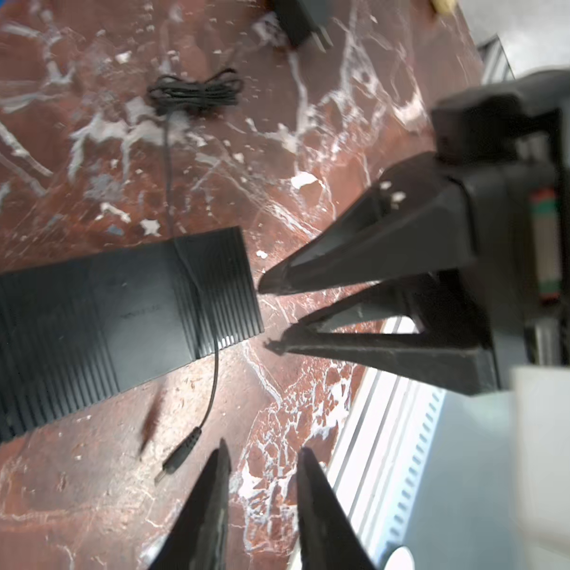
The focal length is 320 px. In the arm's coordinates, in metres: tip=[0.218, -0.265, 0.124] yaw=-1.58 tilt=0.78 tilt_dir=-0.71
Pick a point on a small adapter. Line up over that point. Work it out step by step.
Small adapter: pixel (304, 22)
Where the gripper would land: (155, 393)
Gap right in the picture ≈ 0.101 m
Gap up in the picture ≈ 0.256 m
Picture right, in the arm's axes = (cos(yaw), sin(yaw)) = (cos(-1.58), sin(-1.58)) = (-0.009, -1.000)
Picture up, in the arm's axes = (-sin(yaw), cos(yaw)) = (1.000, -0.009)
Move = gap right * picture right + gap up * picture up = 0.101 * (-0.009, -1.000) + 0.256 * (1.000, -0.009) = (0.255, -0.103) m
Goal = tip + move = (0.218, -0.265) + (0.255, -0.103) = (0.473, -0.368) m
Distance to move = sqrt(0.255^2 + (-0.103)^2) = 0.275 m
Lined up before the move (within 0.02 m)? 0.275 >= 0.02, so no
